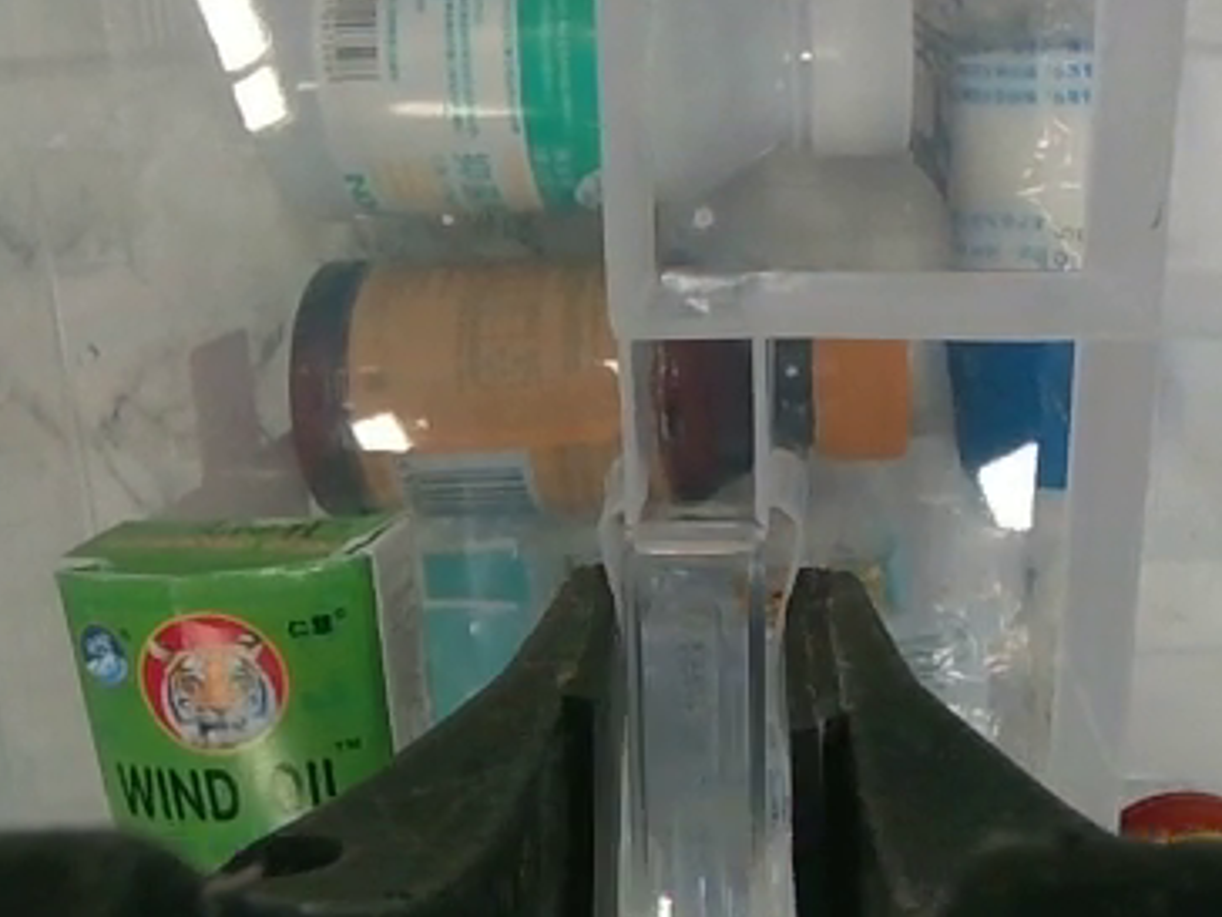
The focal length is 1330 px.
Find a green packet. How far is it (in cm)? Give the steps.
Pixel: (246, 653)
Opposite edges: (85, 701), (419, 673)
Size in the image = √((419 - 85)² + (701 - 673)²) = 335 px
Real size ≈ 3.4 cm
Depth = focal length × real size / size in the image = 1330 × 3.4 / 335 = 13.5 cm
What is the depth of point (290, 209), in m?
0.24
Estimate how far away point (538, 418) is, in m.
0.21
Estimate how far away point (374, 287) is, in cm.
21.7
